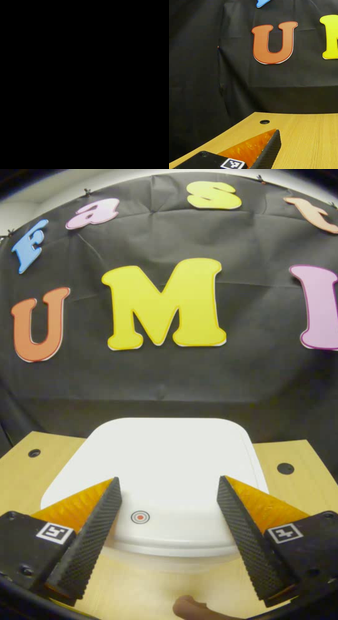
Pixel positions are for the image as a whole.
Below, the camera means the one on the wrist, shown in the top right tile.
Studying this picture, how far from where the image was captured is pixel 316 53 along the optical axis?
65.5cm

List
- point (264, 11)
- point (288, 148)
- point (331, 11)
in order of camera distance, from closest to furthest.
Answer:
point (288, 148) → point (331, 11) → point (264, 11)

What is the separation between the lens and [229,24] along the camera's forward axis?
83.9cm

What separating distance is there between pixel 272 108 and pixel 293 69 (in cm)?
28.9

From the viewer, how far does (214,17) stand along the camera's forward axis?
31.89 inches

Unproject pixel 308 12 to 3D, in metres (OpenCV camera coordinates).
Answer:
(0.276, -0.471, 0.646)

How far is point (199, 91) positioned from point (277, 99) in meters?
0.469

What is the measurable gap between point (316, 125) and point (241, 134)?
13.29 inches

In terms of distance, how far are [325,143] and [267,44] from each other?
2.122ft

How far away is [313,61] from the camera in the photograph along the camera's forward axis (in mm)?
666

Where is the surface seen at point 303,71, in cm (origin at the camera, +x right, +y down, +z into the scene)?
(26.2, -7.7, 69.8)

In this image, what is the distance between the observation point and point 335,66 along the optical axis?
0.612m

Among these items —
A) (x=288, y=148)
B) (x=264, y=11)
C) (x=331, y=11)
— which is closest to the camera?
(x=288, y=148)

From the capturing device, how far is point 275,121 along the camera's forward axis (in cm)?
68.8

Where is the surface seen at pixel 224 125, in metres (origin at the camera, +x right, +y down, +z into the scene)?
(-0.214, 0.295, 0.884)

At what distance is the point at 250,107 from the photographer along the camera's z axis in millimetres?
887

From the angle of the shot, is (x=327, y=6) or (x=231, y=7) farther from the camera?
(x=231, y=7)

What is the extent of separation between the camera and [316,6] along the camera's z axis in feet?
2.023

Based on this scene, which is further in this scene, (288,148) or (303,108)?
(303,108)

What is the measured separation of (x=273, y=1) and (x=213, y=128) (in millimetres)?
960

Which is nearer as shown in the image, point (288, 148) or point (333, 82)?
point (288, 148)

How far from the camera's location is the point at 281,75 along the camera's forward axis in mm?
756

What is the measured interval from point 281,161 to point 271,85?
1.638ft
